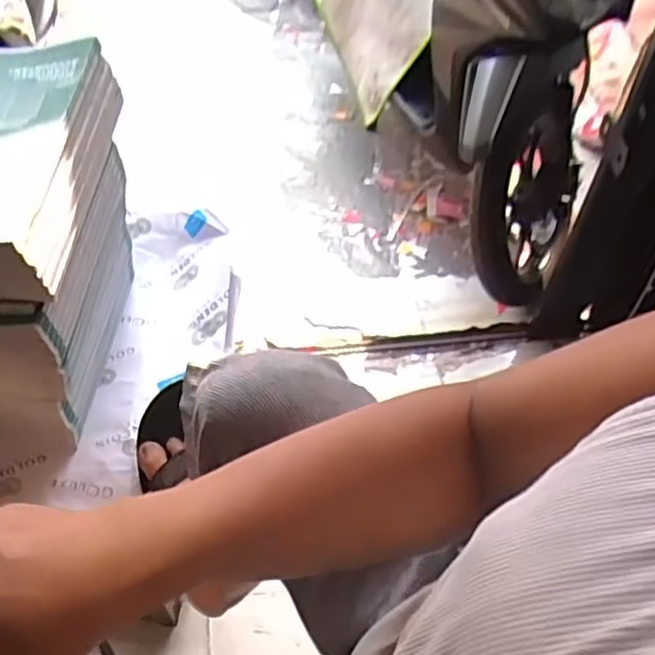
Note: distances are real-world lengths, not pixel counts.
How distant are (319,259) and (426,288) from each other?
0.278m

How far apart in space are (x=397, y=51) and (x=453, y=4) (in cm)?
33.0

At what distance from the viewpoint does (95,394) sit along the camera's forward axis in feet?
2.922

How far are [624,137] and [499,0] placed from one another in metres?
0.361

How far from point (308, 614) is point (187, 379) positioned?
0.690 feet

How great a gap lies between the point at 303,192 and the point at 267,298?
0.405 meters

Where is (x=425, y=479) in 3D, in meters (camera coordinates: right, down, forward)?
(0.050, 0.081, 0.378)

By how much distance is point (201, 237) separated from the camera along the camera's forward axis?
101.6cm

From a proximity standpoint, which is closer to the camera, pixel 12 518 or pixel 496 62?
pixel 12 518

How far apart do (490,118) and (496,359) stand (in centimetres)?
49.6

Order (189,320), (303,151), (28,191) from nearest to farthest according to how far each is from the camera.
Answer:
(28,191) → (189,320) → (303,151)

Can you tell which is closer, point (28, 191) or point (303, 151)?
point (28, 191)

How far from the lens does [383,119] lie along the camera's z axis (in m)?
2.010

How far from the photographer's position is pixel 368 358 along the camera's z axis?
5.436 ft

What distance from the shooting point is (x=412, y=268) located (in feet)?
5.837

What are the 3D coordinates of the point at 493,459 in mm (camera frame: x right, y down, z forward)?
(84, 70, 377)

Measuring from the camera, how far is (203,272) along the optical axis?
986mm

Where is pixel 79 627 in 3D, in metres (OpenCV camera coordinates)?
(-0.116, 0.141, 0.306)

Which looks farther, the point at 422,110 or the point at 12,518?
the point at 422,110

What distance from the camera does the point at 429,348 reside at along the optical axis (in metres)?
1.650

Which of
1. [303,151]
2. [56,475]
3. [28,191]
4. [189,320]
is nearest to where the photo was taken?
[28,191]

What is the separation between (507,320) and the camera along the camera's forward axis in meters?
1.693

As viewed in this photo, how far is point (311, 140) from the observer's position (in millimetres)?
2161
